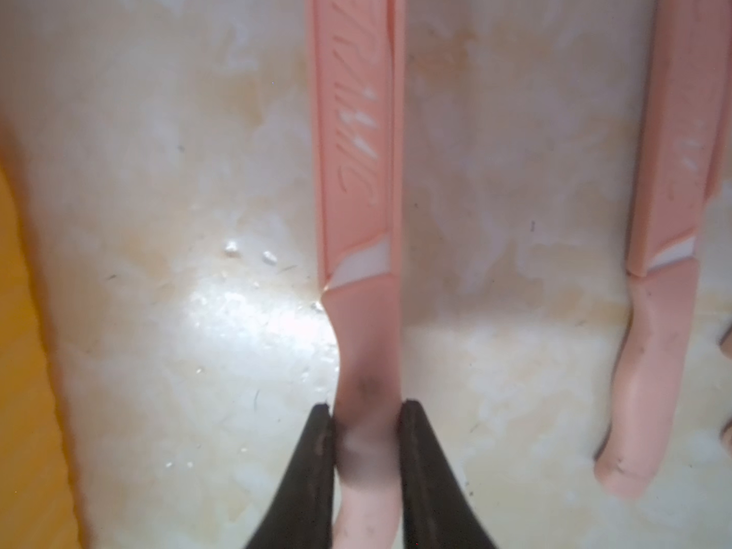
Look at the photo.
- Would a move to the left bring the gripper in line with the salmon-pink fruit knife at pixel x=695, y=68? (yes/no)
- no
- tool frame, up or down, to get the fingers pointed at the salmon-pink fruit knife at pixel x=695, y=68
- up
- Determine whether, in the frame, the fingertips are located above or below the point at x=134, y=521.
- above
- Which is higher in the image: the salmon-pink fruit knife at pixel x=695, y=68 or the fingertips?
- the salmon-pink fruit knife at pixel x=695, y=68
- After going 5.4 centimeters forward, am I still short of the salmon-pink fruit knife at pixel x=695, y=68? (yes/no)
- no
